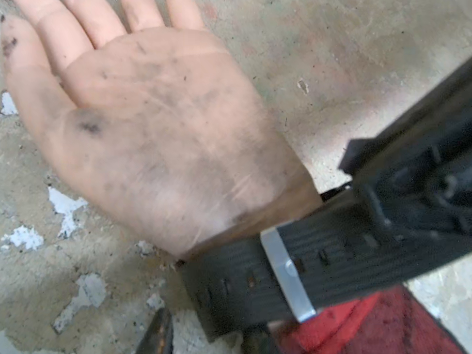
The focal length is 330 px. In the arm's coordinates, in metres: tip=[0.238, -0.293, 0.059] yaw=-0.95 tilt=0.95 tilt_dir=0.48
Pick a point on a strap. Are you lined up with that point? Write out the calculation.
Strap: pixel (350, 260)
Where the gripper would land if lowered vertically: (210, 327)
Error right in the image ≈ 0.030 m
Error up in the image ≈ 0.015 m
Image right, in the arm's axes = (cos(yaw), sin(yaw)) = (cos(-0.95), sin(-0.95)) = (0.582, -0.813)
Image up, in the arm's axes = (-sin(yaw), cos(yaw)) = (0.813, 0.582)
Move = error right · image right + error up · image up = 0.030 · (0.582, -0.813) + 0.015 · (0.813, 0.582) = (0.030, -0.016) m
Goal = tip + move = (0.238, -0.293) + (0.030, -0.016) = (0.268, -0.309) m
Length of the move = √(0.030² + (-0.016)²) = 0.034 m
Lined up (within 0.02 m)? 0.034 ≥ 0.02, so no
